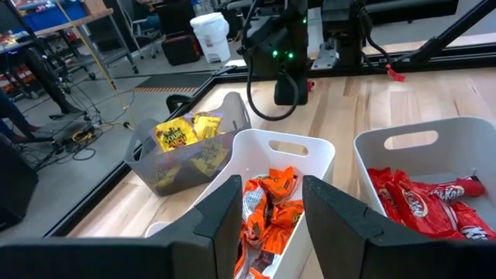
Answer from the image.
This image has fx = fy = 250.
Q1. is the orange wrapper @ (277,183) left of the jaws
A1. no

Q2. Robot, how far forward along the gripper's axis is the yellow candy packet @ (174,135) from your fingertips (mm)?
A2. 296

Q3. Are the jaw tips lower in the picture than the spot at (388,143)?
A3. yes

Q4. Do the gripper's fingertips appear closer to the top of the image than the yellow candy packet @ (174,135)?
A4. no

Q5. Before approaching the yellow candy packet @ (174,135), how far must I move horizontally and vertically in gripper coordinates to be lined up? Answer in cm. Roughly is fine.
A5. left: 14 / down: 8

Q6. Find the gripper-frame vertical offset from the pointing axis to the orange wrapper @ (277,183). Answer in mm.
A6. down: 104

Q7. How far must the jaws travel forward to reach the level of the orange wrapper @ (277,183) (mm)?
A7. 187

